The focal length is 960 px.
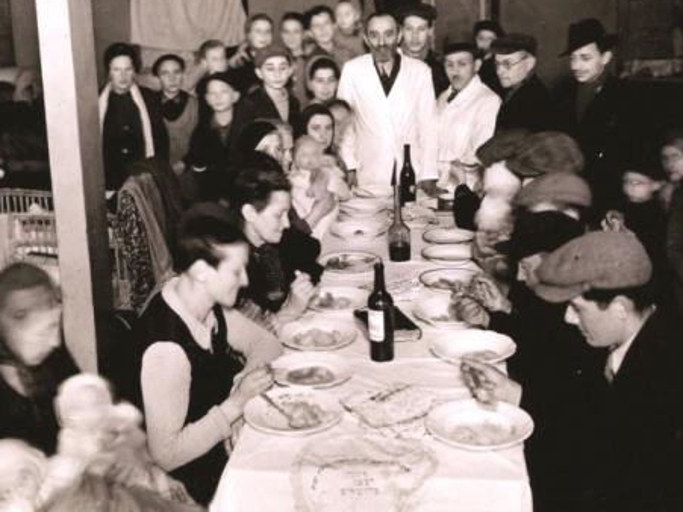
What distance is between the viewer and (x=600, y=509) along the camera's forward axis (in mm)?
2452

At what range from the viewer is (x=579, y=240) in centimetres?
257

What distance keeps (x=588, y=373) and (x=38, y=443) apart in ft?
5.23

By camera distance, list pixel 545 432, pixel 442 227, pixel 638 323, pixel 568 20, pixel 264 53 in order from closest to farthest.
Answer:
pixel 638 323, pixel 545 432, pixel 442 227, pixel 264 53, pixel 568 20

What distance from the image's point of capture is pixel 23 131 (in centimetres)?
563

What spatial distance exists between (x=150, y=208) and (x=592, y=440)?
2977 mm

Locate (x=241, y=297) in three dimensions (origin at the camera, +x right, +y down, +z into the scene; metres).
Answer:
(-0.40, 0.17, 3.91)

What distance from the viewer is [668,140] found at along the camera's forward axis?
4696mm

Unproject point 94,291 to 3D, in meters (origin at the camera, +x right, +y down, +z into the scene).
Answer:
(-0.91, 0.13, 3.60)

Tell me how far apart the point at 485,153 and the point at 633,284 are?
1.93 meters

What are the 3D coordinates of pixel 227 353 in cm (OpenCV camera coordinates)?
(-38, 32, 321)

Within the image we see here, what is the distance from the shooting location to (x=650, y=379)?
2375mm

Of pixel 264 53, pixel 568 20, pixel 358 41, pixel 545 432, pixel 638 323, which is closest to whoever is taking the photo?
pixel 638 323

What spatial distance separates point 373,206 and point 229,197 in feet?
5.35

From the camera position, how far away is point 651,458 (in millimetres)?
2302

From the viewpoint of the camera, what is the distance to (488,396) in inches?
109

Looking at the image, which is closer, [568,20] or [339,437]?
[339,437]

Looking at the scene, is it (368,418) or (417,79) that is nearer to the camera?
(368,418)

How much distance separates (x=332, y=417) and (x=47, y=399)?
0.79 m

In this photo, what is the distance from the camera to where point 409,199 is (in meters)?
5.92

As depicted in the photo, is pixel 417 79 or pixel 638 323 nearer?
pixel 638 323

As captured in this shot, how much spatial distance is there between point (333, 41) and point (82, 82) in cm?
457

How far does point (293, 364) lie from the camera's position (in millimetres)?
3065
